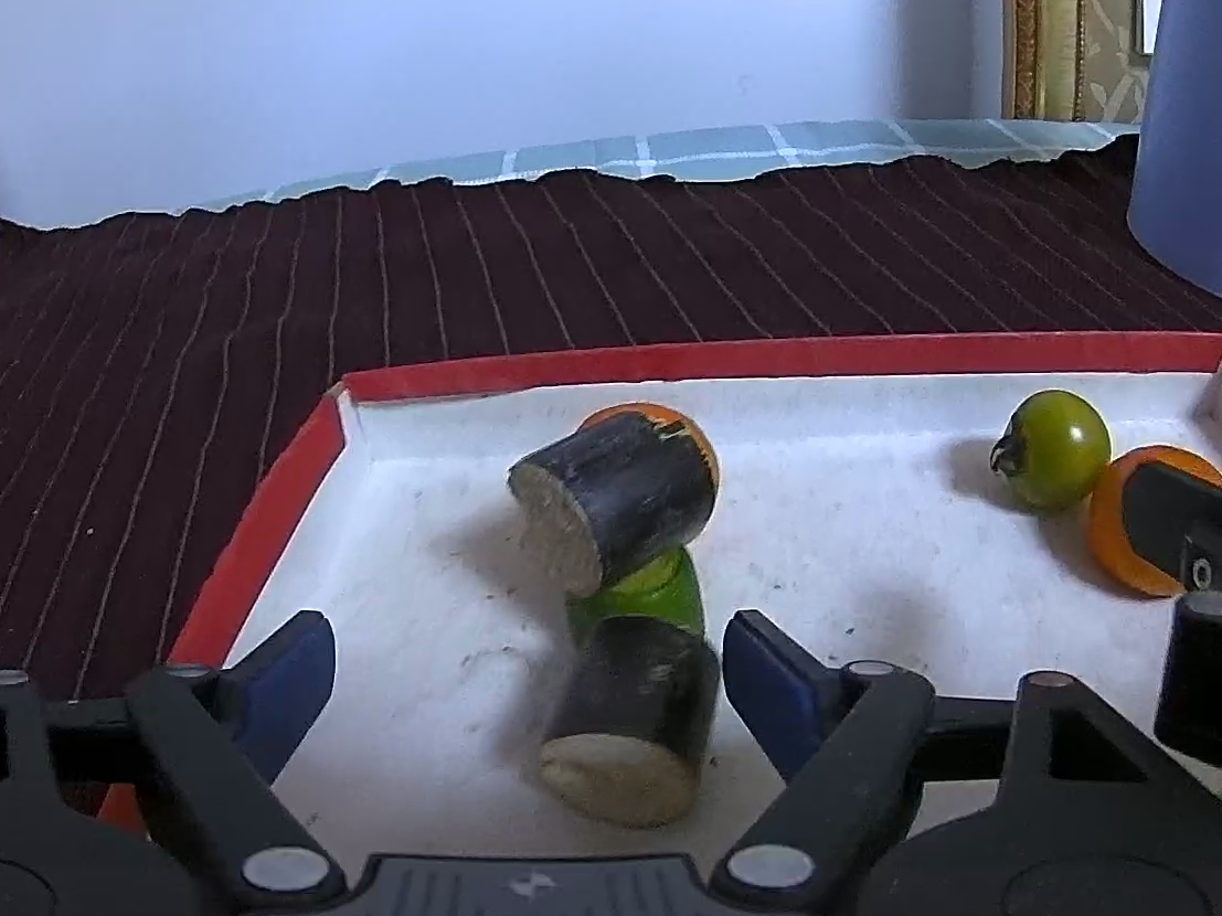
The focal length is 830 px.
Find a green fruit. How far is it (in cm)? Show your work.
Pixel: (649, 594)
Edge pixels: (567, 615), (699, 589)
Apparent size = √((699 − 567)² + (615 − 589)²) = 135 px
Actual size ≈ 3.1 cm
Depth = focal length × actual size / apparent size = 830 × 3.1 / 135 = 19.1 cm
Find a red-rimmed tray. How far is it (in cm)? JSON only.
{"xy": [275, 517], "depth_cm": 22.2}
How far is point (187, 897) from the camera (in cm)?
5.4
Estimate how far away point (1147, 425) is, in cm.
22.9
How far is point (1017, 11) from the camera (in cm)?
53.4
